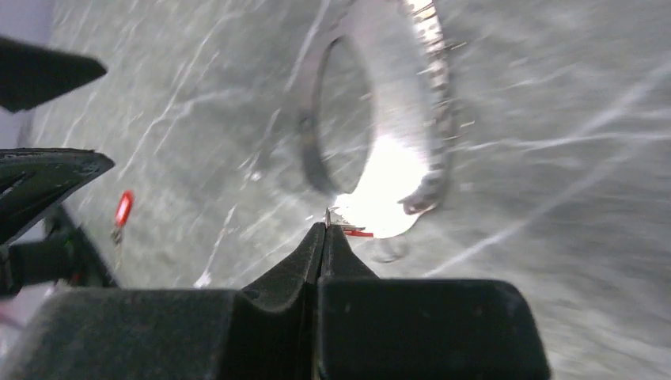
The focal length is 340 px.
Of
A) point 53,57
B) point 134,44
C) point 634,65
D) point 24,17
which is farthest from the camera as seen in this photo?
point 24,17

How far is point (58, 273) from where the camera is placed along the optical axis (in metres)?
0.466

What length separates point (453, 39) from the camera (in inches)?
8.27

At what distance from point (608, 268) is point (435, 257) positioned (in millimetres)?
89

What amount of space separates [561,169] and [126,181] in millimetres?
457

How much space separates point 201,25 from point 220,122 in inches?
4.03

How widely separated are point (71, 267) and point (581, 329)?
588 millimetres

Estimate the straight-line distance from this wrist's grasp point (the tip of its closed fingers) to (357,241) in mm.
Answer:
104

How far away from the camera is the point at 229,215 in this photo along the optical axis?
1.057 ft

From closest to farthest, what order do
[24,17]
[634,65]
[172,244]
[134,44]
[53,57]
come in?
1. [634,65]
2. [53,57]
3. [172,244]
4. [134,44]
5. [24,17]

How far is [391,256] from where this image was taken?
235 mm

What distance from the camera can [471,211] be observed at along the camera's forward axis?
207 millimetres

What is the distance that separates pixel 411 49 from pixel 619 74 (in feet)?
0.372

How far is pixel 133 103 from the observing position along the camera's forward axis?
412 millimetres

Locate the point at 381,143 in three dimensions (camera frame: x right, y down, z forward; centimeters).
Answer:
(2.8, -3.1, 23.7)

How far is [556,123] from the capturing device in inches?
7.17

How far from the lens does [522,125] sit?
191 millimetres

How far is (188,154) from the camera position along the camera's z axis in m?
0.355

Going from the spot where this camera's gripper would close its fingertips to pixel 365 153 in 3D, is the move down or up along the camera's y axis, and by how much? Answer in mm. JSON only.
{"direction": "up", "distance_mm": 43}

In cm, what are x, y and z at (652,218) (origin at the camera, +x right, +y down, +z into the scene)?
(14.8, 1.5, 16.2)

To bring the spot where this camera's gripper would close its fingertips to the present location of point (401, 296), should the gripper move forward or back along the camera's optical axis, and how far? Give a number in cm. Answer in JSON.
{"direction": "back", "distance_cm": 11.6}

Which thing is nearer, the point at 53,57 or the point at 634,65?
the point at 634,65

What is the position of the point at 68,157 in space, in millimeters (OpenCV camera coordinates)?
(-150, -17, 187)

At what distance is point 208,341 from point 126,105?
47.8cm

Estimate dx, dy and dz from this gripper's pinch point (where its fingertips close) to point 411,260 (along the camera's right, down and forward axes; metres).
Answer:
(0.052, 0.029, 0.078)

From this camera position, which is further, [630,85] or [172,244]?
[172,244]

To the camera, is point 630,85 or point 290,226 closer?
point 630,85
